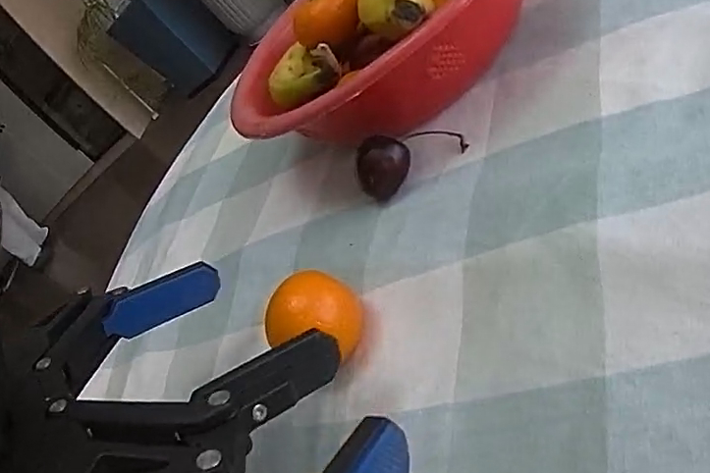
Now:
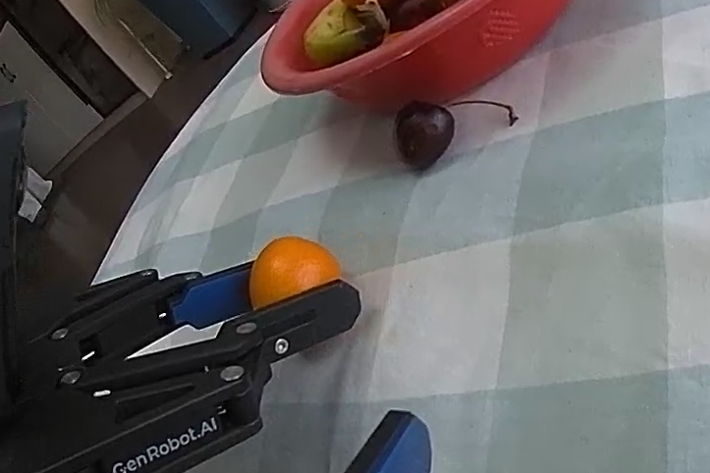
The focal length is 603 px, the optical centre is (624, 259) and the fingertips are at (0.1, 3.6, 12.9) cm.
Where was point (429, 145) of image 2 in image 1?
[387, 177]
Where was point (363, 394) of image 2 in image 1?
[339, 415]
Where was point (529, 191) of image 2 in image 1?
[479, 215]
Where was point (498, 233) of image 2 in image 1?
[452, 256]
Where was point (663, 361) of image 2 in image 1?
[601, 368]
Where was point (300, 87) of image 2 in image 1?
[267, 131]
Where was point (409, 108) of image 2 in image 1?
[368, 143]
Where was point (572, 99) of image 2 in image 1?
[517, 123]
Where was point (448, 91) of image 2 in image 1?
[403, 124]
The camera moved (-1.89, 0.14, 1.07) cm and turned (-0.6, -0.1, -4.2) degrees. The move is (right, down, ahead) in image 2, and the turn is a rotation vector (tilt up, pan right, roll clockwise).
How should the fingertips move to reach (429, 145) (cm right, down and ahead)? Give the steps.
Same point in image 1: (387, 177)
Lens distortion: too large to triangulate
Estimated depth ≈ 22.8 cm
Right of the camera ≈ -7.7 cm
Down from the camera ≈ -4.5 cm
Offset = (right, down, depth) - fingertips = (-7.7, -4.5, 22.8) - (0.1, 3.6, 12.9) = (-7.8, -8.1, 9.9) cm
Between the fingers? no
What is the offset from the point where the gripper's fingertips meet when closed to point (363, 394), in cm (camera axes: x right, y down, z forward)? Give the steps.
Same point in image 1: (339, 415)
Lens distortion: too large to triangulate
Estimated depth ≈ 18.5 cm
Right of the camera ≈ -8.7 cm
Down from the camera ≈ 4.5 cm
Offset = (right, down, depth) - fingertips = (-8.7, 4.5, 18.5) - (0.1, 3.6, 12.9) = (-8.8, 0.9, 5.6) cm
Between the fingers? no
